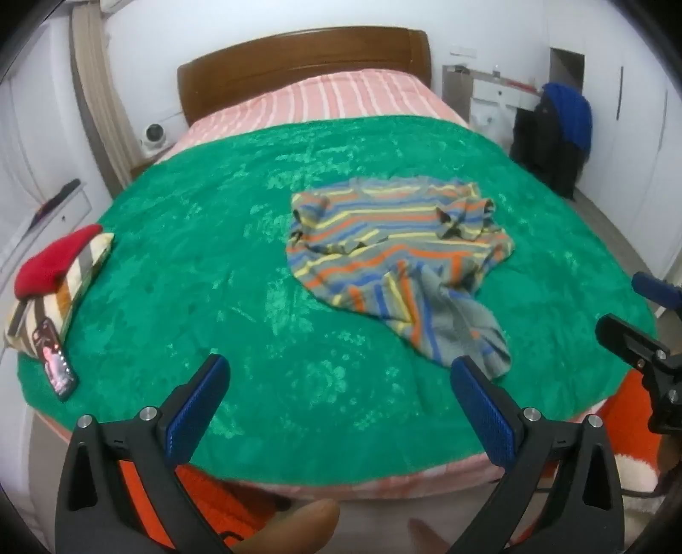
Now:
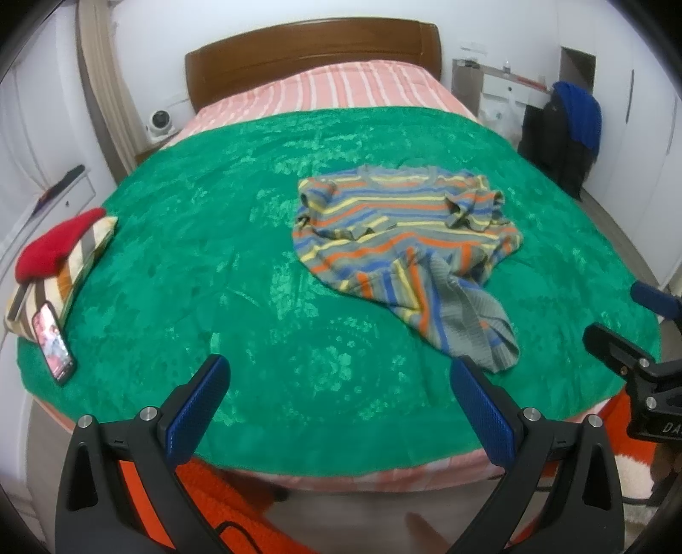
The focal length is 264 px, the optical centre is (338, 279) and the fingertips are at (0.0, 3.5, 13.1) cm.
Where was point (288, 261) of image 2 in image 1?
[282, 276]
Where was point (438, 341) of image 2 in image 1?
[430, 351]
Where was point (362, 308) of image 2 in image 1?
[355, 321]
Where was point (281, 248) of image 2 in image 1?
[275, 263]
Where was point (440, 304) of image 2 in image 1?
[431, 315]
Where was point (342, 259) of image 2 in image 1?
[335, 274]
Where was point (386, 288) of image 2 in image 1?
[378, 301]
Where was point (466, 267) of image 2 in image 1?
[456, 278]
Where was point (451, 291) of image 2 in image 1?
[441, 303]
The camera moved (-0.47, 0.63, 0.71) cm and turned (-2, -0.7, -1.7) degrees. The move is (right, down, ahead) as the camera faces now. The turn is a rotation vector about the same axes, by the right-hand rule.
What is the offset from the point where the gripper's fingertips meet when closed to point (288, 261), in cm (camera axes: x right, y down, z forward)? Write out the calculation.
In image 1: (282, 276)
Lens distortion: small
Without the rotation = (282, 276) rotated by (2, 0.7, 1.7) degrees = (286, 265)
Disparity in y = 265 - 261 = 4 px, too small to triangulate
Estimated depth ~ 34.6 cm
Right of the camera = (x - centre x) * depth / focal length = (288 - 338) * 34.6 / 264 = -6.6 cm
Down from the camera = (y - centre y) * depth / focal length = (261 - 279) * 34.6 / 264 = -2.4 cm
From the fingertips = (right, down, depth) - fingertips = (-6.6, -2.4, 34.6) - (0.0, 3.5, 13.1) = (-6.6, -5.9, 21.5) cm
Would the fingertips close on that exact spot? no
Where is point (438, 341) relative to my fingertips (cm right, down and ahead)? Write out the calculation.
In image 1: (430, 351)
Lens distortion: small
Without the rotation = (430, 351) rotated by (2, 0.7, 1.7) degrees = (431, 344)
Disparity in x = 431 - 438 = -7 px, too small to triangulate
Estimated depth ~ 25.1 cm
Right of the camera ~ 10.3 cm
Down from the camera ~ 6.3 cm
From the fingertips = (right, down, depth) - fingertips = (10.3, 6.3, 25.1) - (0.0, 3.5, 13.1) = (10.3, 2.8, 12.0) cm
Would the fingertips close on that exact spot? no
